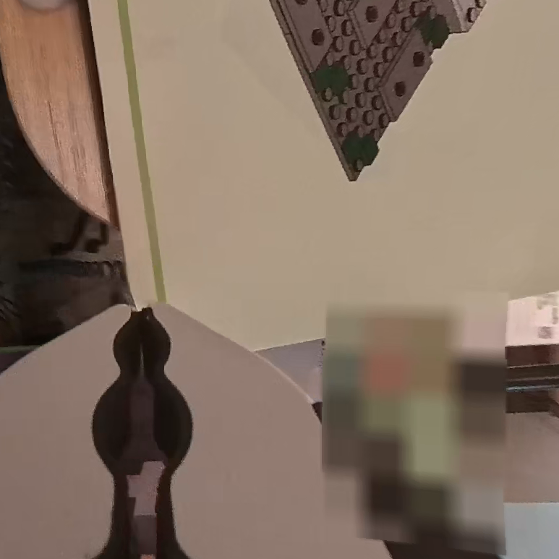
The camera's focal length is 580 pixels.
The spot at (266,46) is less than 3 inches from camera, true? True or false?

false

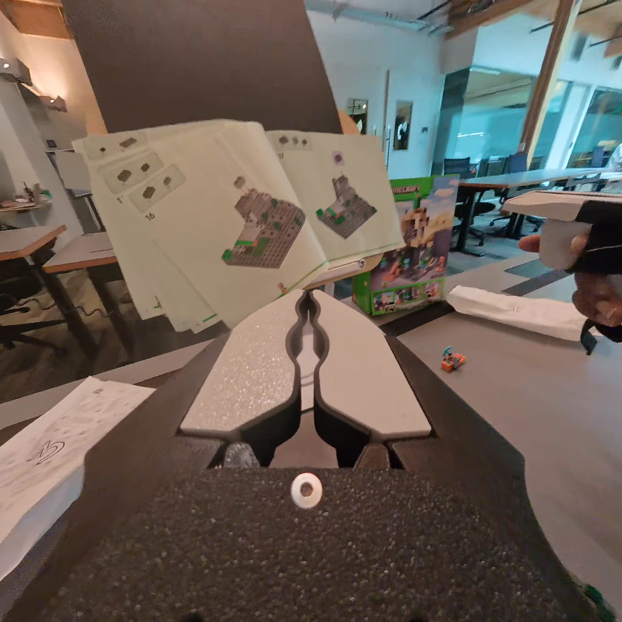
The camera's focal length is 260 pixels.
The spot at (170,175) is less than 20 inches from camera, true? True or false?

true

